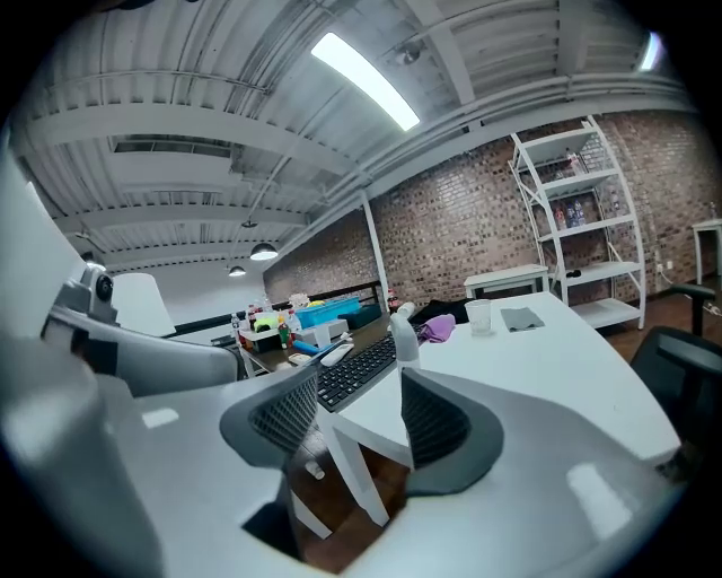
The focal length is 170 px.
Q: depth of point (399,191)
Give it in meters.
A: 2.38 metres.
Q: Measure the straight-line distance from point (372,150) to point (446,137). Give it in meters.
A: 1.10 metres.
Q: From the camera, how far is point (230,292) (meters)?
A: 4.31 metres.
